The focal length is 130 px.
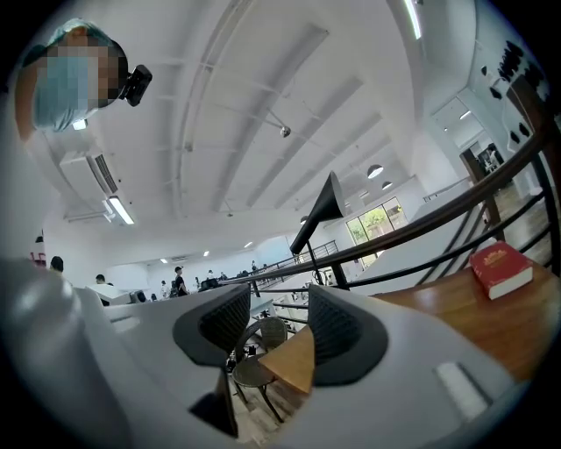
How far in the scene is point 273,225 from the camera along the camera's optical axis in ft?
20.886

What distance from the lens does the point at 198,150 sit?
2650 mm

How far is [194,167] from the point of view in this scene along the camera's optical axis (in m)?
3.052

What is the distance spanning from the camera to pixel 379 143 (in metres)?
4.104

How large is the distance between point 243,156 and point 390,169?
22.083 ft

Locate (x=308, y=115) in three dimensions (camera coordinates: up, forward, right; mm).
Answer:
(2755, 2892, 817)

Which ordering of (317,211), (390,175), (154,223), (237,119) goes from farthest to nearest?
(390,175) → (154,223) → (237,119) → (317,211)

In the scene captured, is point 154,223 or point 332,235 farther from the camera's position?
point 332,235

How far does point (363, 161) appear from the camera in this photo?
483.8 cm

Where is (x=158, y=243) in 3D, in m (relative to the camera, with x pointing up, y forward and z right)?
(-0.888, 4.137, -4.679)

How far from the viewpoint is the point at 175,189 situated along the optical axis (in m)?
3.305

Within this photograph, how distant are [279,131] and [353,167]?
12.517 feet

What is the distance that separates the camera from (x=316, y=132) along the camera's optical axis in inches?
132.72

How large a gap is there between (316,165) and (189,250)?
19.925 ft

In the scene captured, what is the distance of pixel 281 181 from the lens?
522.2 cm

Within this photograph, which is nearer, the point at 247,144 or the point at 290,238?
the point at 247,144

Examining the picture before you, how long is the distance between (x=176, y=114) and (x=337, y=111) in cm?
378.2

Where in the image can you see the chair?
(252, 374)
